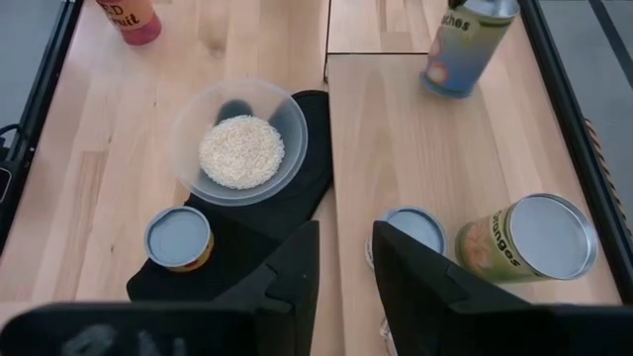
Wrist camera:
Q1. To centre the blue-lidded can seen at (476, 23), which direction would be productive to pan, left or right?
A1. right

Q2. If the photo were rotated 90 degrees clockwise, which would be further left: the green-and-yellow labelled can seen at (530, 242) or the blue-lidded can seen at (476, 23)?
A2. the green-and-yellow labelled can

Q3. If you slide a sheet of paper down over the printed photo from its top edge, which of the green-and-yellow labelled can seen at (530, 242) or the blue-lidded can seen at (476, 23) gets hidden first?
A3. the blue-lidded can

